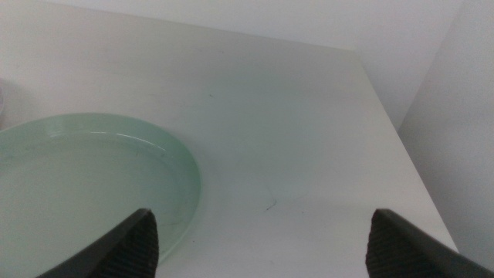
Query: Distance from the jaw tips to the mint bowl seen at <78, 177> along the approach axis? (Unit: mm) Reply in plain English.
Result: The approach depth from the fingertips to the mint bowl seen at <78, 177> is about 160 mm.
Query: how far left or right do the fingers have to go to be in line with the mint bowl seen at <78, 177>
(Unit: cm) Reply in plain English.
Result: I need to move sideways to line up with the mint bowl seen at <78, 177>, and the move is 14.6 cm left.
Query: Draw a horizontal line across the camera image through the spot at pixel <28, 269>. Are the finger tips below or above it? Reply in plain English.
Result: The finger tips appear above the spot at pixel <28, 269> in the camera image.
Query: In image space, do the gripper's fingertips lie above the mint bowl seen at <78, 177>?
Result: No.
